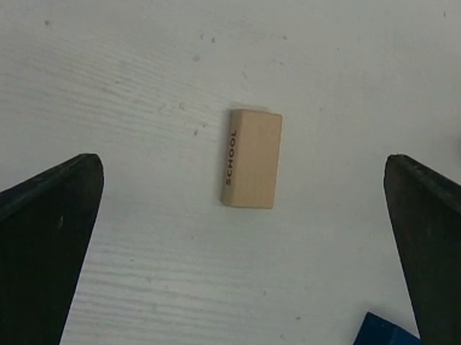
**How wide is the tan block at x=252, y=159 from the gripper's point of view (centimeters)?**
3.2 centimeters

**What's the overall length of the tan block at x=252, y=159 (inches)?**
2.3 inches

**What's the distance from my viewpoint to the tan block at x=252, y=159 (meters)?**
0.288 meters

